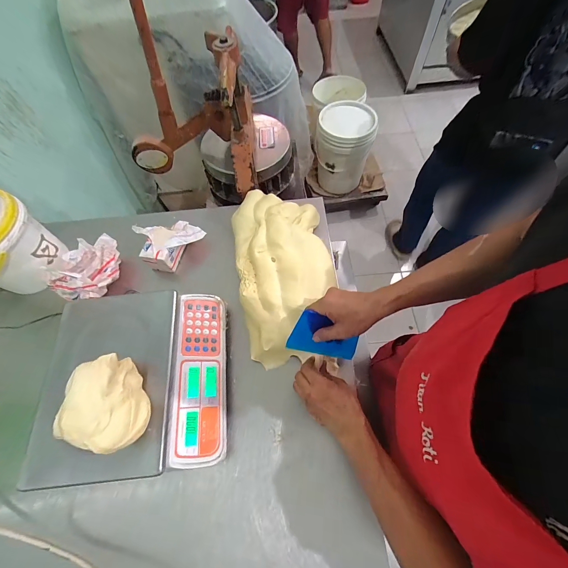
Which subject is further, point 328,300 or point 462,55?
point 462,55

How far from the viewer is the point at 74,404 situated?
1.328 feet

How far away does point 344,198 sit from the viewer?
1.72 metres

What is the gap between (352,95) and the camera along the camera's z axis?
67.17 inches

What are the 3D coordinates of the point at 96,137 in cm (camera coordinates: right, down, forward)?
(-80.3, -62.7, 118.8)

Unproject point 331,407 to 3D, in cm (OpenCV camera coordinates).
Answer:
(7.8, 20.6, 46.1)

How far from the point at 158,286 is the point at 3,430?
0.44m

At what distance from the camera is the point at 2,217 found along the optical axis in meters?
0.58

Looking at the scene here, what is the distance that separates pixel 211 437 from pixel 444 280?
0.48m

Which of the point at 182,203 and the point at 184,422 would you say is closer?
the point at 184,422

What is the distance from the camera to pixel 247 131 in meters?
0.78

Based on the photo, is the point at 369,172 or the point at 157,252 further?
the point at 369,172

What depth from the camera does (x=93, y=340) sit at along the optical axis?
544 mm

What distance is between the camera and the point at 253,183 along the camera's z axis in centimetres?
77.9

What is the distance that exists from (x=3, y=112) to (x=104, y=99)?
0.43 metres

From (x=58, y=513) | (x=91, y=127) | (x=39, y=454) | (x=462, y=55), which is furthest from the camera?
(x=91, y=127)

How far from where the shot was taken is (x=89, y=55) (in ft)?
3.39

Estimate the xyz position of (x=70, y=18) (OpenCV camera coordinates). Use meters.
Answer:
(-0.725, -0.901, 0.944)

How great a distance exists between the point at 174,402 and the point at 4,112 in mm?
1004

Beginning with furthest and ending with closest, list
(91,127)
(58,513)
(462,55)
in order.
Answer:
(91,127), (462,55), (58,513)

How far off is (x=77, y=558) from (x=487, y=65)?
5.048ft

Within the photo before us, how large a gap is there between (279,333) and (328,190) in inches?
52.84

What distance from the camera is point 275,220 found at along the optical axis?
67.4 centimetres
